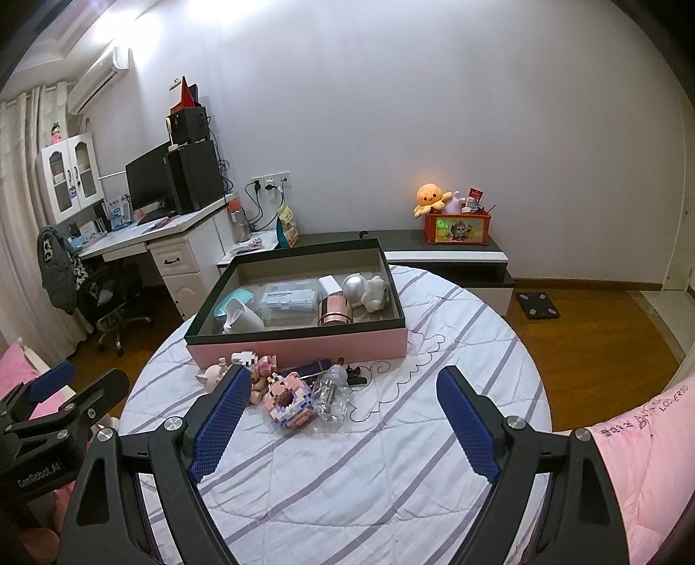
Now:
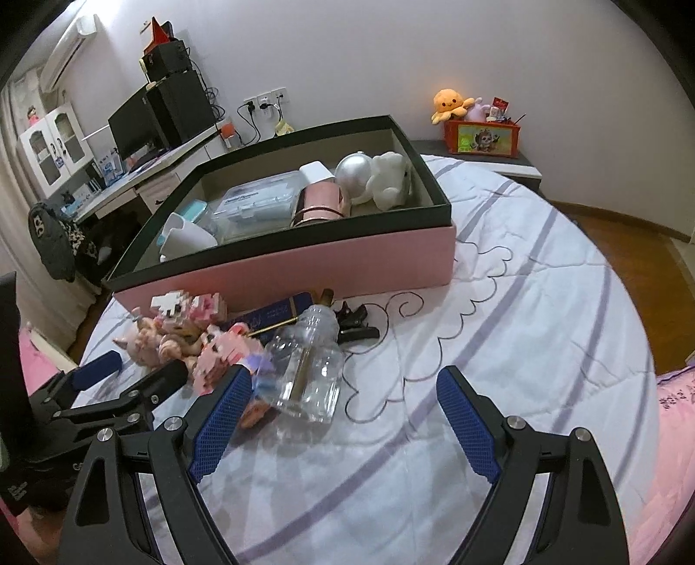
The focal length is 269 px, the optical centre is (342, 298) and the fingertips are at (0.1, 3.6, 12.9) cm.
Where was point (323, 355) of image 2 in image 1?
[339, 389]
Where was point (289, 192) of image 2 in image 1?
[312, 296]
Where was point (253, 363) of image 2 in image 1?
[306, 391]
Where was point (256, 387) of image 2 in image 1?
[307, 401]
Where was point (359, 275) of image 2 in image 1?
[357, 351]
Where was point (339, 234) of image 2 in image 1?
[348, 330]
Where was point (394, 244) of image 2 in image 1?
[375, 337]
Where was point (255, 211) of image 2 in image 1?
[290, 305]
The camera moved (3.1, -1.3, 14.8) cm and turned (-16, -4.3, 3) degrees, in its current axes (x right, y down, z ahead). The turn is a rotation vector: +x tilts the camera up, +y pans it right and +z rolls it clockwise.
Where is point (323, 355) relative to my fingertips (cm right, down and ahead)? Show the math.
Match in image 1: (339, 389)
Lens distortion: too large to triangulate
Estimated depth ≈ 13.0 cm
Right of the camera = (x − centre x) × depth ÷ focal length = (323 − 342) × 13.0 ÷ 269 = -0.9 cm
Down from the camera = (y − centre y) × depth ÷ focal length = (355 − 298) × 13.0 ÷ 269 = 2.8 cm
Offset = (right, down, depth) − fingertips = (-0.9, 2.8, 13.0) − (0.1, 3.6, 12.9) = (-1.0, -0.8, 0.1) cm
Between the fingers? yes
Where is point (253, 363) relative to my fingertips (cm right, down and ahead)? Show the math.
Match in image 1: (306, 391)
Lens distortion: small
Corrected for the turn = (306, 391) rotated by (16, 4.3, -3) degrees = (331, 313)
Shift in x = 331 − 253 = 78 px
Pixels from centre = 331 − 342 = -11 px
Depth = (focal length × move right − pixels from centre × move ahead) ÷ shift = (269 × 3.1 − (-11) × 14.8) ÷ 78 = (833.9 − (-162.8)) ÷ 78 = 996.7 ÷ 78 = 12.8 cm
Right of the camera ≈ -4.5 cm
Down from the camera ≈ 3.3 cm
Offset = (right, down, depth) − fingertips = (-4.5, 3.3, 12.8) − (0.1, 3.6, 12.9) = (-4.6, -0.3, -0.1) cm
Between the fingers? maybe
